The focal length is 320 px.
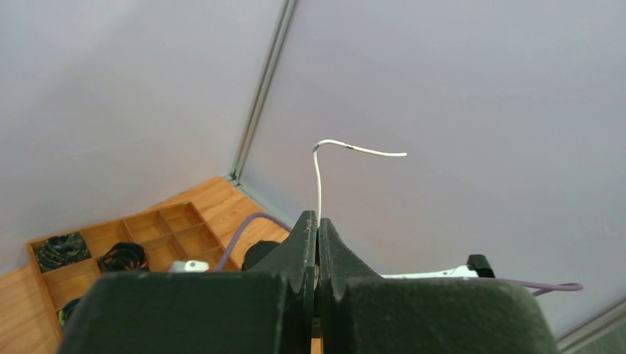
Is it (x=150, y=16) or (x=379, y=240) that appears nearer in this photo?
(x=150, y=16)

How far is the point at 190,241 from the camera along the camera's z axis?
2.687 ft

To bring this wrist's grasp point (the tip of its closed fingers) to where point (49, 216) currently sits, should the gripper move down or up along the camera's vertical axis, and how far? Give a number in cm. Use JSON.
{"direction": "down", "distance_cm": 5.4}

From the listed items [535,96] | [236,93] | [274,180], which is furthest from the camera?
[274,180]

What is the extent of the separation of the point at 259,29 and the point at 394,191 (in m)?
0.554

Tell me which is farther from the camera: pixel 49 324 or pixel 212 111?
pixel 212 111

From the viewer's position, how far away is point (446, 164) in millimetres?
775

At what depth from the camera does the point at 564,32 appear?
1.931 ft

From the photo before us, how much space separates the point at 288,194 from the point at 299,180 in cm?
7.5

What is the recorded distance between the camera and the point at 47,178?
1.915 feet

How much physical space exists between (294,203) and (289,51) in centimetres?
46.8

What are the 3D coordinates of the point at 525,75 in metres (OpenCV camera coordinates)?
(0.419, -0.212, 0.639)

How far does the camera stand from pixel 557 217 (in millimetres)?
695

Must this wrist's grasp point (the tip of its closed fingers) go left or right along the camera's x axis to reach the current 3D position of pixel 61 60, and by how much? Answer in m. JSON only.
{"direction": "left", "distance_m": 0.401}

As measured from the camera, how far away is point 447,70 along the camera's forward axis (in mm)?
706

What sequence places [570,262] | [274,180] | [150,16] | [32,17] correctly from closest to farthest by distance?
1. [32,17]
2. [150,16]
3. [570,262]
4. [274,180]

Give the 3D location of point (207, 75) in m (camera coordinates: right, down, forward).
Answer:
(-0.268, -0.251, 0.762)

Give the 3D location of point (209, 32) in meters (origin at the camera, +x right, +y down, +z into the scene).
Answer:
(-0.240, -0.325, 0.693)

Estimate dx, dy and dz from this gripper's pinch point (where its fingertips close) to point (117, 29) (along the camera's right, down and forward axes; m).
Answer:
(-0.340, -0.273, 0.383)

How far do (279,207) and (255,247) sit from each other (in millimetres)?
641

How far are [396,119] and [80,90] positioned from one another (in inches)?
25.82

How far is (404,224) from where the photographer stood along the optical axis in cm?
88.7

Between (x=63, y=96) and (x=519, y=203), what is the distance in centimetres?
92.6

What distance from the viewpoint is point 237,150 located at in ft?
3.529

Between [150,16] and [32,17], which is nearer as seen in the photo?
[32,17]

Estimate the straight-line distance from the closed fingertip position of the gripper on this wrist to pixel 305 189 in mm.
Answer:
872

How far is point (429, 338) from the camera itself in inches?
1.18
